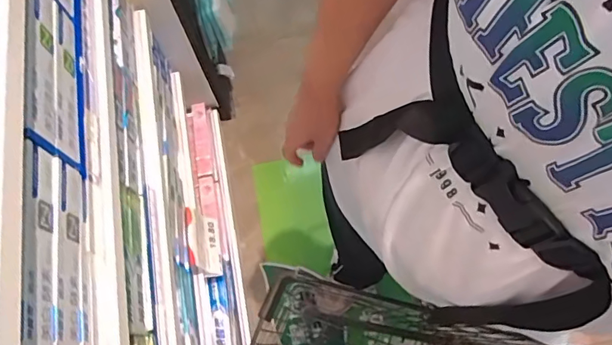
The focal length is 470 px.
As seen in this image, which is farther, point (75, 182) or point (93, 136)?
point (93, 136)

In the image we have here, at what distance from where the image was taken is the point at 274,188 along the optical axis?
1501 mm

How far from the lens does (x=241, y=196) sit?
4.956ft

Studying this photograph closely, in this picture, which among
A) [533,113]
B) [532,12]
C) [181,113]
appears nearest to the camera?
[532,12]

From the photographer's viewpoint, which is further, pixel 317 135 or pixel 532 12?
pixel 317 135

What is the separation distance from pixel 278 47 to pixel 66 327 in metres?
1.337

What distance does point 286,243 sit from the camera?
4.772 ft

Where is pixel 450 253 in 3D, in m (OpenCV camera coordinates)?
(0.118, 0.066, 0.383)

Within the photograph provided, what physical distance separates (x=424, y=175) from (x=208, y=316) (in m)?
0.863

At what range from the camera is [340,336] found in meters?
1.009

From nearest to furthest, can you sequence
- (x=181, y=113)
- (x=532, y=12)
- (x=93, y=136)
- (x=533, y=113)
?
1. (x=532, y=12)
2. (x=533, y=113)
3. (x=93, y=136)
4. (x=181, y=113)

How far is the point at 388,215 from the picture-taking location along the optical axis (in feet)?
1.391

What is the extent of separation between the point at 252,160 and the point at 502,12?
1.369 meters

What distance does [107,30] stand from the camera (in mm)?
827

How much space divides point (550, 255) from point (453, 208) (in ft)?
0.239

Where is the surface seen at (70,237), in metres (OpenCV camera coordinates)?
(-0.272, 0.075, 0.542)

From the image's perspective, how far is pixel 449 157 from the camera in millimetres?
346

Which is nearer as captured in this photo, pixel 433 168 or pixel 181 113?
pixel 433 168

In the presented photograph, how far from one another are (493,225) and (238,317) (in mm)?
970

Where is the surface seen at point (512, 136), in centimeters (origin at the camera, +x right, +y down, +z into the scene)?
(12.7, -2.2, 29.0)

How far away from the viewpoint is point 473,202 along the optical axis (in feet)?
1.127

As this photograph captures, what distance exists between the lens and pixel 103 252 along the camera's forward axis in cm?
62.6

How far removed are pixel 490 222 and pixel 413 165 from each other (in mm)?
73
